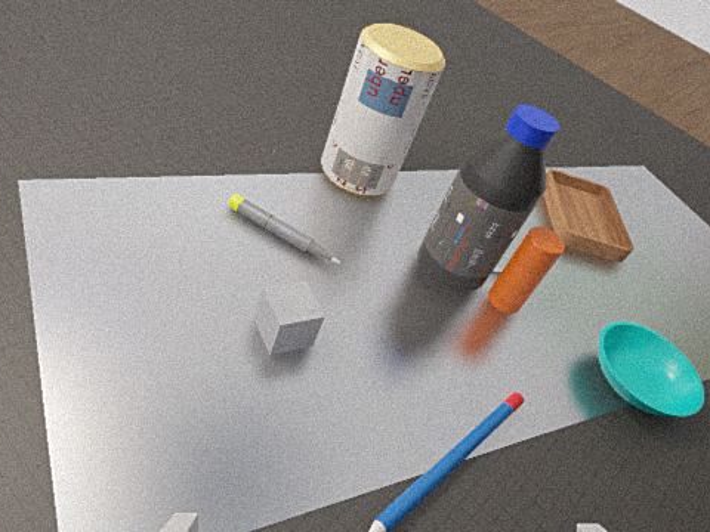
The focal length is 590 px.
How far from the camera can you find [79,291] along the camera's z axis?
342 mm

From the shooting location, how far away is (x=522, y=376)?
1.315 ft

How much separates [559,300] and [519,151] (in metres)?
0.15

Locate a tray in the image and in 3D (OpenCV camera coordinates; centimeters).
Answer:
(586, 216), at (22.6, -4.9, 57.4)

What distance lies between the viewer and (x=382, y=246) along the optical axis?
0.45 m

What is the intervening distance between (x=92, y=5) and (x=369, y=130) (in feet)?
1.12

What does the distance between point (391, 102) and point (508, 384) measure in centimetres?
21.6

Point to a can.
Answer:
(380, 108)

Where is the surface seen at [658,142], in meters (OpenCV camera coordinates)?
(0.402, -0.164, 0.776)

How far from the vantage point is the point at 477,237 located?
408 mm

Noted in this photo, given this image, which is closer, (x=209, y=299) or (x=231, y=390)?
(x=231, y=390)

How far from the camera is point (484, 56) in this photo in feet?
2.64

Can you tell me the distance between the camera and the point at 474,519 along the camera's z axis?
12.42 inches

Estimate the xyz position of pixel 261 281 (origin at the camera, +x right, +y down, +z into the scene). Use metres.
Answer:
(-0.062, 0.010, 0.390)

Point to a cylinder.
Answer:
(525, 269)

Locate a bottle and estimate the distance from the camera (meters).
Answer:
(488,201), 0.389 meters

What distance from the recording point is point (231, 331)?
0.35 metres

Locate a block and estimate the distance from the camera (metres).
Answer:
(289, 316), 0.337 metres

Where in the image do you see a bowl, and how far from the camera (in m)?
(650, 370), 0.438 m

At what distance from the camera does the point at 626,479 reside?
1.198ft

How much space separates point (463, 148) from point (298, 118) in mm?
175
